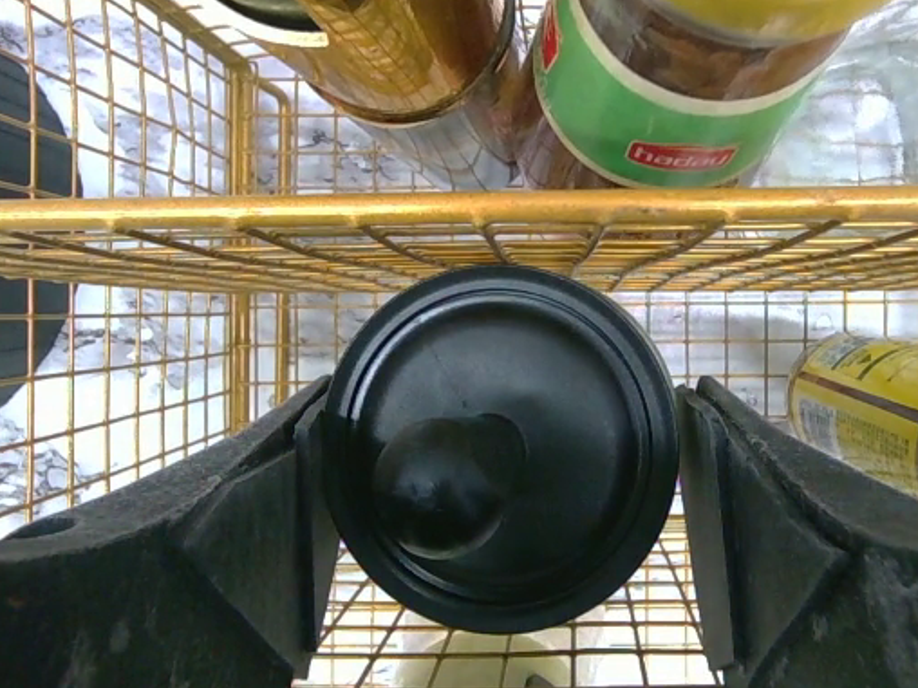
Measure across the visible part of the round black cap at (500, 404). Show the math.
Actual span ≈ 6.3 cm
Edge pixels: (500, 268), (500, 632)
Span in the image = 632 - 268 = 364 px
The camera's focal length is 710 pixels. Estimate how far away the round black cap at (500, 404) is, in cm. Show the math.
Distance = focal length · actual span / span in the image = 710 · 6.3 / 364 = 12.3 cm
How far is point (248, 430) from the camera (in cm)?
11.0
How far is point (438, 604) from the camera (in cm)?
12.2
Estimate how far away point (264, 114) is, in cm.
26.8
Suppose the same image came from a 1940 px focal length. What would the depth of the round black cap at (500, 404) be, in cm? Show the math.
Distance = focal length · actual span / span in the image = 1940 · 6.3 / 364 = 33.6 cm
